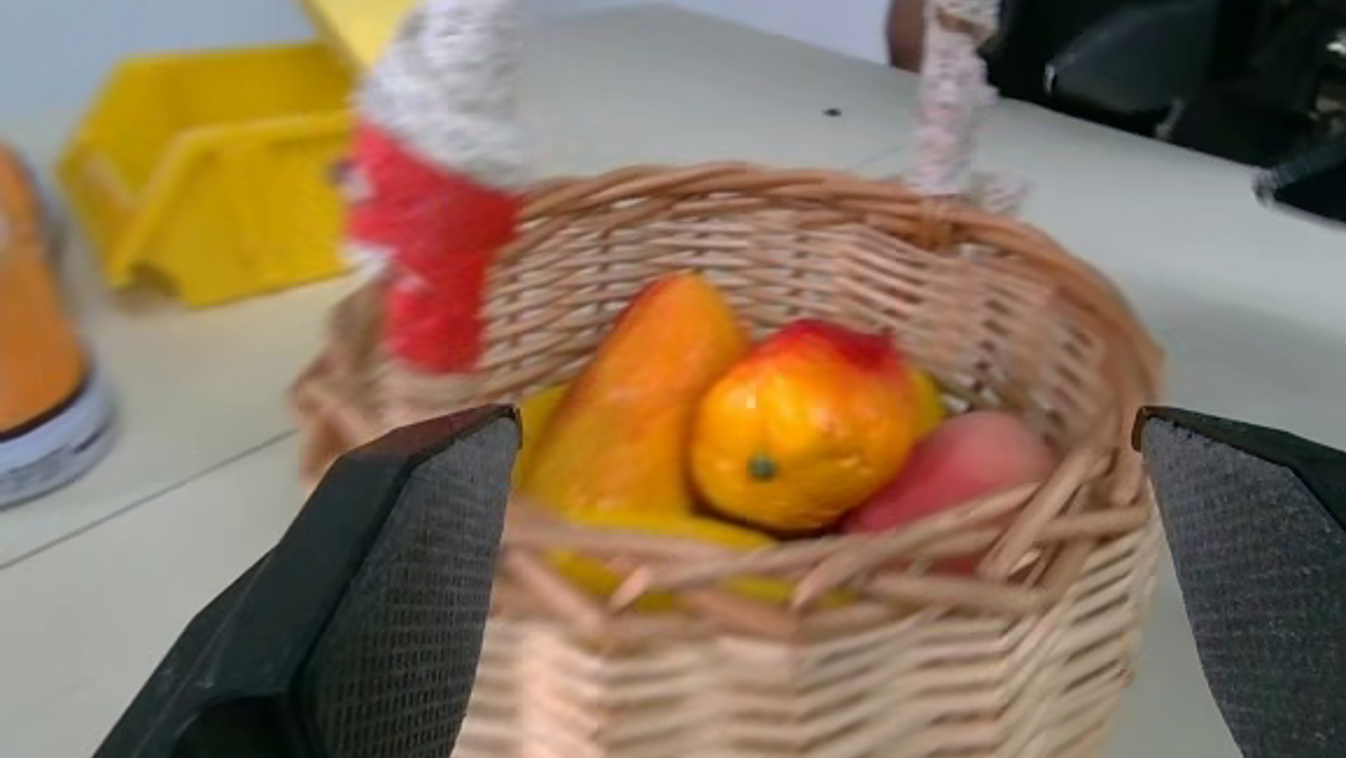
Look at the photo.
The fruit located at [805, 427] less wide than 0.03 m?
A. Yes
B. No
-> B
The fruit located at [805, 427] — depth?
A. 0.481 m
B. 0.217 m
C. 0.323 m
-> B
